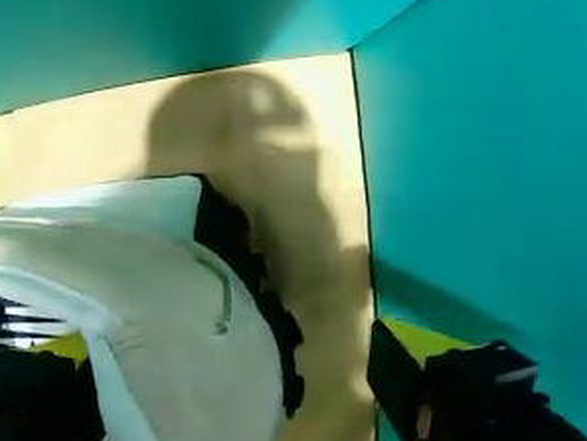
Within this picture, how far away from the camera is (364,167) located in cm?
17.7

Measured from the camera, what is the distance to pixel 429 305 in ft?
0.465

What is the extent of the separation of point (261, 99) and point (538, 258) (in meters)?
0.118

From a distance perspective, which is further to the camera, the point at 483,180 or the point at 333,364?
the point at 333,364

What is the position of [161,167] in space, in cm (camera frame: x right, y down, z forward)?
(-5.2, -2.0, 15.7)

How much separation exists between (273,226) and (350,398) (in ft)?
0.327

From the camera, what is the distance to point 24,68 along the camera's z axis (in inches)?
3.75

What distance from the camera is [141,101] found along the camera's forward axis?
15.0 centimetres

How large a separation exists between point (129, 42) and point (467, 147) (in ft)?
0.316

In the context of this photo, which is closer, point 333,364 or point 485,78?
point 485,78

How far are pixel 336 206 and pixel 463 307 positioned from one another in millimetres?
74

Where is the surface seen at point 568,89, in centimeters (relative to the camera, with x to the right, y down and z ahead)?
(5.5, -2.3, 6.7)

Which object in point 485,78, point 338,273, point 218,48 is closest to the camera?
point 485,78

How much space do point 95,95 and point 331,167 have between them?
100 millimetres

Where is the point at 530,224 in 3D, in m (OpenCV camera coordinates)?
(0.056, 0.002, 0.087)

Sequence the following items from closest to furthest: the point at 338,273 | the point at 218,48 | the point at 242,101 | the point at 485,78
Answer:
1. the point at 485,78
2. the point at 218,48
3. the point at 242,101
4. the point at 338,273

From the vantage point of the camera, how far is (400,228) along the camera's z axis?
0.156 m

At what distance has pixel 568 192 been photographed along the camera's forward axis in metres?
0.073

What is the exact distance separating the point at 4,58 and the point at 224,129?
0.295 ft

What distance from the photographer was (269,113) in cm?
16.3

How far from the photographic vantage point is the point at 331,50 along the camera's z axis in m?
0.157

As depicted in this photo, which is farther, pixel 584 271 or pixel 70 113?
pixel 70 113

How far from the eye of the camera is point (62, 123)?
14.4cm
